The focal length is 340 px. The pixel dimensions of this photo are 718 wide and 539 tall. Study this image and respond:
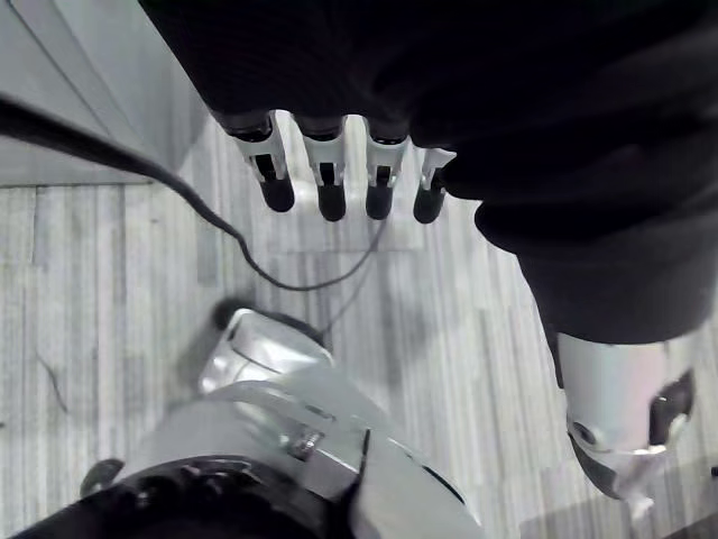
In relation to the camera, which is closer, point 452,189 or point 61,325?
point 452,189

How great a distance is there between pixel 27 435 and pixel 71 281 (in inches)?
9.56

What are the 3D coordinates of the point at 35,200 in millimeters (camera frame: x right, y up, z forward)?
(-539, 130, 543)

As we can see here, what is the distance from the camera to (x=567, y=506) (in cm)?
79.5

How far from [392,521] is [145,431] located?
600 mm

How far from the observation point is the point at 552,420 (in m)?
0.806

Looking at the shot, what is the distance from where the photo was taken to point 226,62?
0.072 meters

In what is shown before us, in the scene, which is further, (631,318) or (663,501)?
(663,501)

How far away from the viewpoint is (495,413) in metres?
0.759

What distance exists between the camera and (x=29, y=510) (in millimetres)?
504

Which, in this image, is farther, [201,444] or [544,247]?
[201,444]

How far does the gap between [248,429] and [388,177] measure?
14.7cm

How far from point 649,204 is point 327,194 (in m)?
0.145

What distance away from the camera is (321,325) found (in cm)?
65.2

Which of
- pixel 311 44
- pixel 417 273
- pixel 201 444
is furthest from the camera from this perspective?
pixel 417 273

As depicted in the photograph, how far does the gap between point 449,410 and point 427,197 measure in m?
0.656

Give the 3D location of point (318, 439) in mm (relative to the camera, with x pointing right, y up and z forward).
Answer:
(-26, -81, 174)

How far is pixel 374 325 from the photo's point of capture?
0.685m

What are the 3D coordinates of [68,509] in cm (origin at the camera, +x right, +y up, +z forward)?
(-8.4, -6.4, 9.4)

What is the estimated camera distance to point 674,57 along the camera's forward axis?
0.136 ft

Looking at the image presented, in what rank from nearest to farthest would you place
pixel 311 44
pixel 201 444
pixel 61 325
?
pixel 311 44 < pixel 201 444 < pixel 61 325

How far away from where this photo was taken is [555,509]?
78.5 cm

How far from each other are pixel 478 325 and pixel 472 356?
0.071 meters
